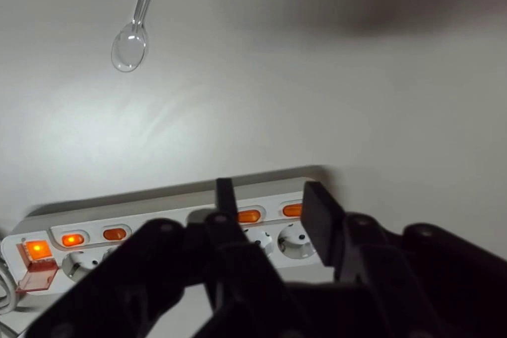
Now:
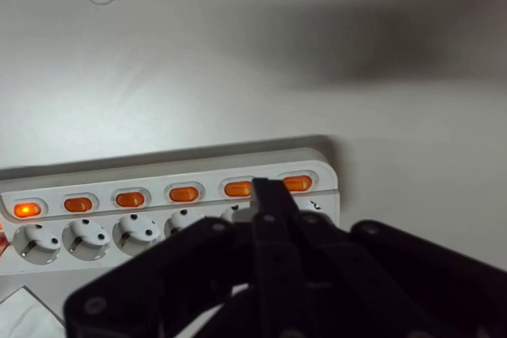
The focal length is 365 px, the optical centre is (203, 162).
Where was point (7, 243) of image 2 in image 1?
[57, 267]
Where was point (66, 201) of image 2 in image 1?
[105, 231]
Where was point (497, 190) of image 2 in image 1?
[472, 204]
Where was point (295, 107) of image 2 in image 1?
[292, 144]
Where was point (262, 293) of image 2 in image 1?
on the gripper
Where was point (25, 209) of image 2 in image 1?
[71, 239]
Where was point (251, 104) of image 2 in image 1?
[255, 143]
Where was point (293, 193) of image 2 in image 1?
[291, 217]
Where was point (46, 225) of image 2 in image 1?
[88, 251]
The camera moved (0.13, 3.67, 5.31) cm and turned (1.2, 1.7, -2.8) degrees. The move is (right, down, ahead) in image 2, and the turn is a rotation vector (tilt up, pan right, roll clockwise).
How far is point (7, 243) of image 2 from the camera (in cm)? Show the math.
In image 1: (57, 267)
Lens distortion: small
Without the rotation = (57, 267) rotated by (-1.2, -1.7, 2.8) degrees = (38, 269)
Parallax in x = 38 - 7 = 31 px
Pixels from centre = 38 - 203 = -165 px
Depth = (focal length × move right - pixels from centre × move ahead) / parallax = (365 × 0.13 - (-165) × 5.31) / 31 = (47.45 - (-876.15)) / 31 = 923.6 / 31 = 29.8 cm
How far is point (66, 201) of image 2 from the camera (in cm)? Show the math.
In image 1: (105, 231)
Lens distortion: small
Without the rotation = (105, 231) rotated by (-1.2, -1.7, 2.8) degrees = (89, 234)
Parallax in y = 234 - 201 = 33 px
Pixels from centre = 234 - 162 = 72 px
Depth = (focal length × move down - pixels from centre × move ahead) / parallax = (365 × 3.67 - 72 × 5.31) / 33 = (1339.55 - 382.32) / 33 = 957.23 / 33 = 29.0 cm
